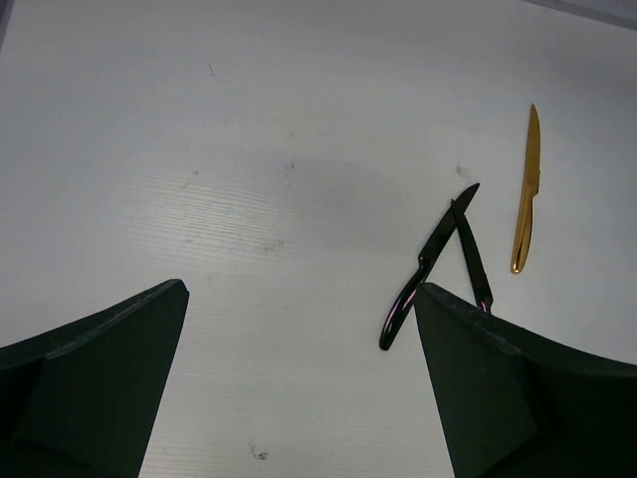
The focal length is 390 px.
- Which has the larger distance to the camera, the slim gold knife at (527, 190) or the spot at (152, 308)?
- The slim gold knife at (527, 190)
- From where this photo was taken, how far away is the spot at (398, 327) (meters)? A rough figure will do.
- 0.38 m
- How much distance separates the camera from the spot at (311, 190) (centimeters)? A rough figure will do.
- 40 cm
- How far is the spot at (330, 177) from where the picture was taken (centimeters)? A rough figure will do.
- 40 cm
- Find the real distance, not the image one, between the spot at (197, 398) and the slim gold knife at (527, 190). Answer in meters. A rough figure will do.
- 0.41 m
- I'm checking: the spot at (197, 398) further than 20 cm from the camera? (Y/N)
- Y
